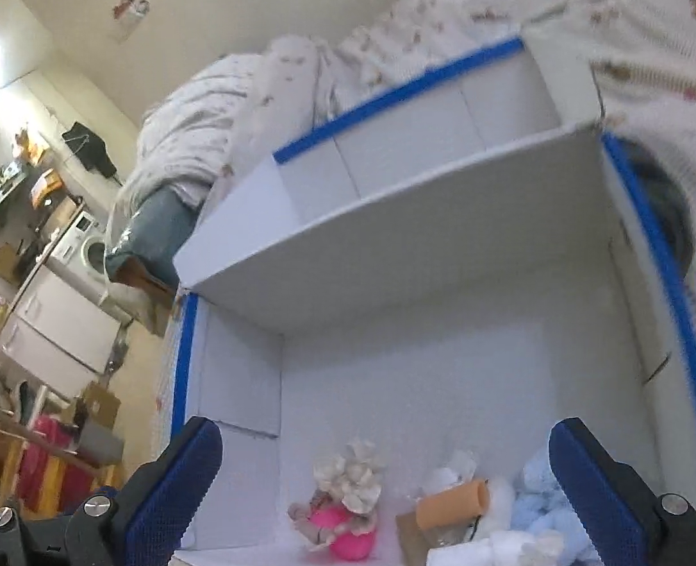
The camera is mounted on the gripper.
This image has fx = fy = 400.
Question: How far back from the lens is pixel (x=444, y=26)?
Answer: 85.3 centimetres.

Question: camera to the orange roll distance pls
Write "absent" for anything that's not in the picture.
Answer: 20.2 centimetres.

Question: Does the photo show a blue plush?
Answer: Yes.

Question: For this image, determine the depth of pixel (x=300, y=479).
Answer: 32.1 centimetres.

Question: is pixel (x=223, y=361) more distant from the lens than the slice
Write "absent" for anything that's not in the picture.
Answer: absent

